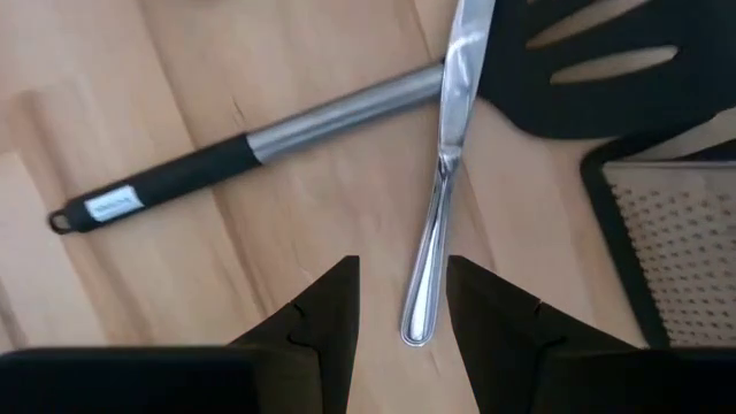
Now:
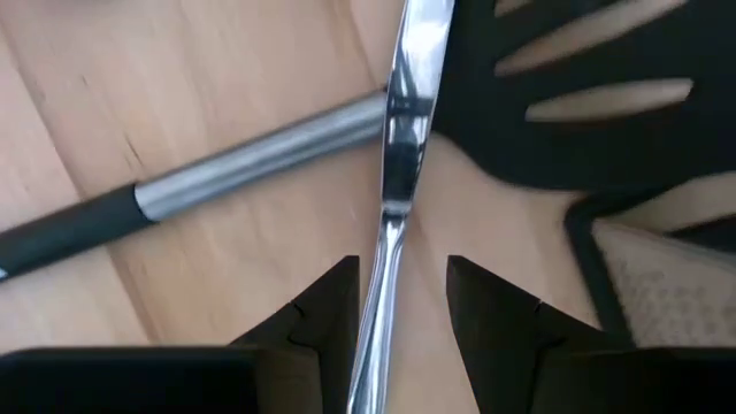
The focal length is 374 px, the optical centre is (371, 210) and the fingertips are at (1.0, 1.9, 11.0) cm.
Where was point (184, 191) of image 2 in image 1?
[287, 137]
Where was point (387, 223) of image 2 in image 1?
[444, 166]
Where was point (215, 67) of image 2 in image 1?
[306, 43]
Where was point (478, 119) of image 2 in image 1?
[514, 84]
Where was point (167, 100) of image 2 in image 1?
[267, 69]
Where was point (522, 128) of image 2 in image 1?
[547, 90]
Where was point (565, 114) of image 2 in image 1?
[580, 77]
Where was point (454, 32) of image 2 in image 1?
[495, 24]
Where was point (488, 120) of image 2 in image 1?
[521, 85]
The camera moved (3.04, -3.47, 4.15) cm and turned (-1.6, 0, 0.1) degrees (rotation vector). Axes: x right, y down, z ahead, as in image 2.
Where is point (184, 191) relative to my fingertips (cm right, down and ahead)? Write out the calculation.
Match in image 1: (287, 137)
Lens distortion: small
Without the rotation = (287, 137) rotated by (1.6, 0, -0.1) degrees = (286, 126)
Disparity in x = 286 - 184 = 102 px
Pixels from centre = 286 - 371 = -85 px
Depth = (focal length * move right - pixels from centre * move ahead) / disparity = (374 * 3.04 - (-85) * 4.15) / 102 = (1136.96 - (-352.75)) / 102 = 1489.71 / 102 = 14.6 cm
Right of the camera = (x - centre x) * depth / focal length = (184 - 371) * 14.6 / 374 = -7.3 cm
Down from the camera = (y - centre y) * depth / focal length = (191 - 210) * 14.6 / 374 = -0.7 cm
Offset = (right, down, depth) - fingertips = (-7.3, -0.7, 14.6) - (1.0, 1.9, 11.0) = (-8.3, -2.6, 3.6) cm
Between the fingers? no
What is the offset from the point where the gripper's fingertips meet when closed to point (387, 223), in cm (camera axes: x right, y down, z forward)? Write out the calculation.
Match in image 1: (444, 166)
Lens distortion: small
Without the rotation = (444, 166) rotated by (1.6, 0, -0.1) degrees = (444, 155)
Disparity in y = 155 - 223 = -68 px
Pixels from centre = 155 - 210 = -55 px
Depth = (focal length * move down - pixels from centre * move ahead) / disparity = (374 * (-3.47) - (-55) * 4.15) / (-68) = (-1297.78 - (-228.25)) / (-68) = -1069.53 / (-68) = 15.7 cm
Right of the camera = (x - centre x) * depth / focal length = (387 - 371) * 15.7 / 374 = 0.7 cm
Down from the camera = (y - centre y) * depth / focal length = (223 - 210) * 15.7 / 374 = 0.5 cm
Offset = (right, down, depth) - fingertips = (0.7, 0.5, 15.7) - (1.0, 1.9, 11.0) = (-0.3, -1.4, 4.7) cm
Between the fingers? no
